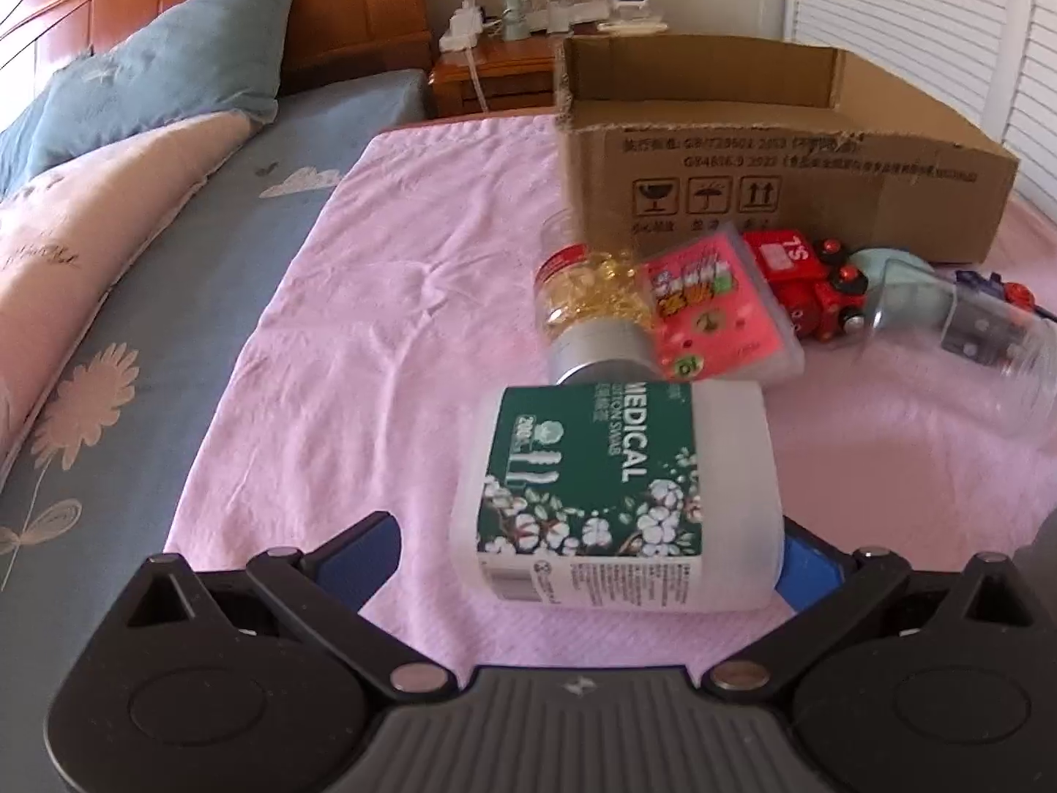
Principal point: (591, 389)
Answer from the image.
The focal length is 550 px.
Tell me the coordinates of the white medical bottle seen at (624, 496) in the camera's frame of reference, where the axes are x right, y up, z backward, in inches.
[0.4, -1.0, -5.2]
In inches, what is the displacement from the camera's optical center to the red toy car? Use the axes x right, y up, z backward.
[3.9, 1.7, -8.5]
